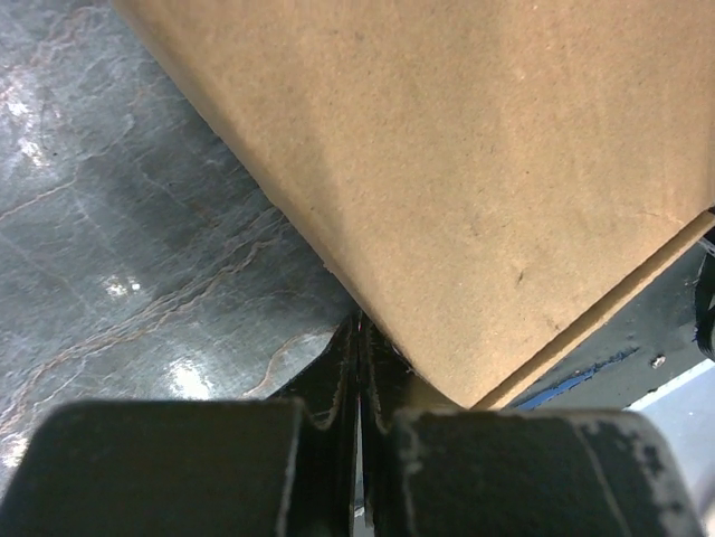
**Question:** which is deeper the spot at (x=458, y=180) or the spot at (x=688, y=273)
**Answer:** The spot at (x=688, y=273).

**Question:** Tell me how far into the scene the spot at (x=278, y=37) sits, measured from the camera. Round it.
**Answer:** 6 cm.

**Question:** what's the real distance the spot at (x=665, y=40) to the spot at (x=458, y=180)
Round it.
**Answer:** 5 cm.

